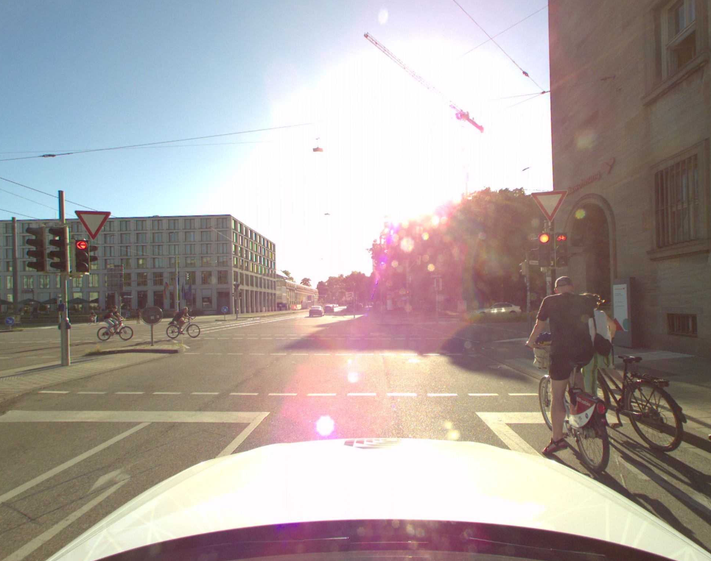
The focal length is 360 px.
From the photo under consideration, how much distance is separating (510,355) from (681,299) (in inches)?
164

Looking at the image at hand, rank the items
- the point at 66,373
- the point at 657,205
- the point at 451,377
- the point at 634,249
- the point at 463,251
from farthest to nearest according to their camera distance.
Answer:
the point at 463,251, the point at 634,249, the point at 657,205, the point at 66,373, the point at 451,377

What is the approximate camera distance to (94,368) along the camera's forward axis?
8952 millimetres

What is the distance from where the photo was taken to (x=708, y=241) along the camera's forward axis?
760cm

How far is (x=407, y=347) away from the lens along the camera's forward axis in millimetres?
12950

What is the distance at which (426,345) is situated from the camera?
13283 mm

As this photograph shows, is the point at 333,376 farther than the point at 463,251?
No

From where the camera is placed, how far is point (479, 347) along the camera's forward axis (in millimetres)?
12307

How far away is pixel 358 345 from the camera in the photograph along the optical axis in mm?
13832

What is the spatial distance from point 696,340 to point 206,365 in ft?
38.8

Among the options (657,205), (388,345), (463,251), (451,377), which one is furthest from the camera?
(463,251)

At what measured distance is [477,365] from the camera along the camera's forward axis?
9.06m

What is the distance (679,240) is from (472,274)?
33.3m

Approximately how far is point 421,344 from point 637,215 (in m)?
7.81

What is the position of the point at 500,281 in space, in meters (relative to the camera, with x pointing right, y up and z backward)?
(19.87, -0.25, -48.43)

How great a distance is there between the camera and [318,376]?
773 centimetres

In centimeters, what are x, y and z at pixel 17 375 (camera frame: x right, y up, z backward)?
(-742, -209, -802)

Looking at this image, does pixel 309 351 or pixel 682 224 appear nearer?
pixel 682 224

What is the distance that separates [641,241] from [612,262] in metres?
1.28

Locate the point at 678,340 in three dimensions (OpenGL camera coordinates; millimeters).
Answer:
(7886, -1453, -8371)

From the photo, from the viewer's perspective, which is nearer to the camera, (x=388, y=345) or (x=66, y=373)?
(x=66, y=373)

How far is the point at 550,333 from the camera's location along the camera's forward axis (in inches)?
142

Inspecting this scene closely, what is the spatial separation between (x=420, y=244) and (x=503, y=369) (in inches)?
1594
